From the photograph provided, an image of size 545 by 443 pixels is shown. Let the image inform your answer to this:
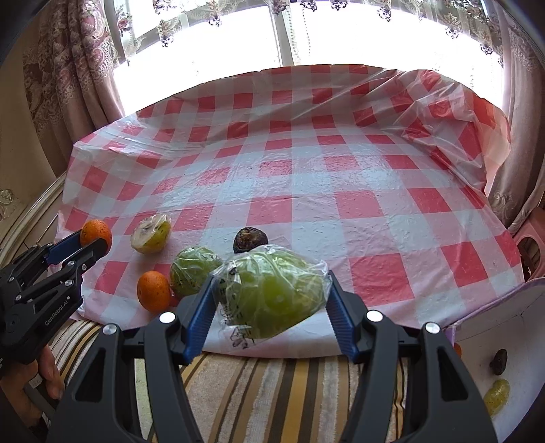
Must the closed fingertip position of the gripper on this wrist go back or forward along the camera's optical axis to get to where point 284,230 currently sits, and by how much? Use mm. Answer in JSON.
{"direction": "forward", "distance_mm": 111}

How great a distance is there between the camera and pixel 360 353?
0.198ft

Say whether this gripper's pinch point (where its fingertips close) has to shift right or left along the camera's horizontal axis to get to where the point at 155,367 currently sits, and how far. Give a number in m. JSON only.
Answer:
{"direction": "left", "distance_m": 0.038}

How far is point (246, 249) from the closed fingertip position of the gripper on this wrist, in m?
0.082

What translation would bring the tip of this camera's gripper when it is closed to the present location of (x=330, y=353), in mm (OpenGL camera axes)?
(46, -67, -11)

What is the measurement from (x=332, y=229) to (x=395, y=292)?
9.9 centimetres

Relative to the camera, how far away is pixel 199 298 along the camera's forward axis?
0.294 ft

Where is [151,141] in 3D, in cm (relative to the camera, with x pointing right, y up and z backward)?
(-34.0, 23.5, -49.3)

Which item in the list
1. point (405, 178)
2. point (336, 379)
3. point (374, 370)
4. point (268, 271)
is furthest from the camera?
point (405, 178)

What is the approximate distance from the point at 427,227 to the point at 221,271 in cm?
23.5

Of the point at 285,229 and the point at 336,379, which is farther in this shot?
the point at 285,229

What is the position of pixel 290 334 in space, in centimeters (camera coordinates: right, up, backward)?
(1.5, -8.8, -15.1)

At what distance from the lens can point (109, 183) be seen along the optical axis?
0.389 m

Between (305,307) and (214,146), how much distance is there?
19.64 inches

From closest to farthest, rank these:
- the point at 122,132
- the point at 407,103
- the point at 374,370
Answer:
the point at 374,370, the point at 407,103, the point at 122,132

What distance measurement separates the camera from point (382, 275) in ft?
0.573

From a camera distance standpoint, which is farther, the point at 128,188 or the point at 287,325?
the point at 128,188

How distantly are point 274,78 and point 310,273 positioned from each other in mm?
599

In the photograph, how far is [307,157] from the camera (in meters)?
0.364

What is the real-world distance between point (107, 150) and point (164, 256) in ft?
1.259

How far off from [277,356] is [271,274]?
0.098 m

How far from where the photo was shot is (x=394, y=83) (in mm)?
355

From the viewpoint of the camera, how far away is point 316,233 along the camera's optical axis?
22.9 cm

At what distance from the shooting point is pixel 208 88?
1.689 ft

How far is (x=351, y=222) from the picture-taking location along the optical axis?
23.1cm

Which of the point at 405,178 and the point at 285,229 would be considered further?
the point at 405,178

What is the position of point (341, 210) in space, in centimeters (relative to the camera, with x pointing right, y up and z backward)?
(8.6, 1.7, -24.8)
